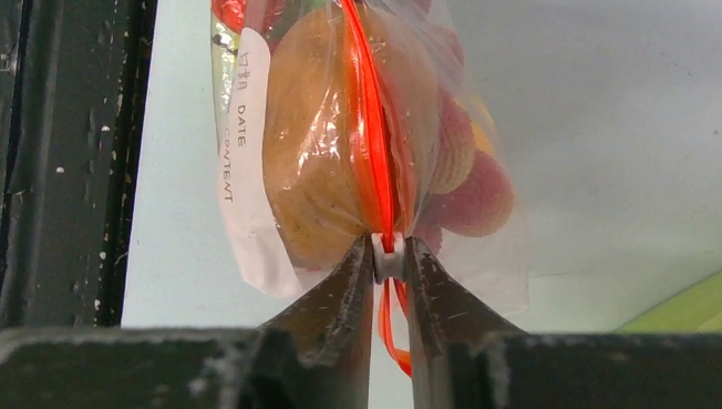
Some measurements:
The camera is separated from pixel (38,196) by 317 millimetres.
Compared with pixel (177,338), pixel (592,143) is farther from the lens by 336 millimetres.
Measured from the camera, the farther of pixel (141,268) and pixel (456,304) is pixel (141,268).
The depth at pixel (231,318) is 344 millimetres.
Judging by eye, pixel (225,305) is 342 millimetres from the camera.
The direct distance between pixel (592,143) and pixel (141,268) works out to 351 millimetres.
The vector from pixel (38,196) to pixel (231,318) has a length of 147 millimetres.
The straight-line distance between pixel (225,305) and pixel (456,304) is 281 millimetres.
